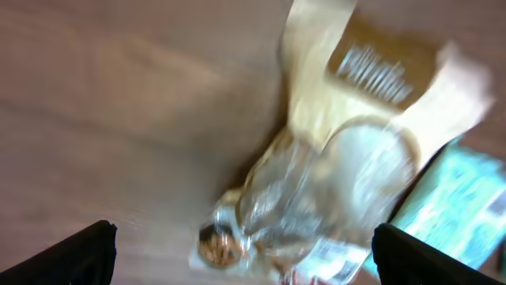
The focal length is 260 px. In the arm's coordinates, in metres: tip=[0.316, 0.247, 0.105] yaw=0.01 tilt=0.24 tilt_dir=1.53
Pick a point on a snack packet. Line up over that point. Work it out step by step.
Snack packet: pixel (451, 214)
Where the gripper would land: (249, 158)
Gap right in the image ≈ 0.149 m
Gap up in the image ≈ -0.034 m
Image right, in the arm's axes = (cos(yaw), sin(yaw)) = (cos(0.01), sin(0.01)) = (1.000, 0.010)
Image up, in the arm's axes = (-sin(yaw), cos(yaw)) = (-0.010, 1.000)
Move = gap right · image right + gap up · image up = 0.149 · (1.000, 0.010) + (-0.034) · (-0.010, 1.000) = (0.149, -0.033) m
Target = tip + move = (0.316, 0.247) + (0.149, -0.033) = (0.465, 0.214) m
Distance to move = √(0.149² + (-0.033)²) = 0.153 m
Lined up before the move (within 0.02 m)? 0.153 ≥ 0.02, so no
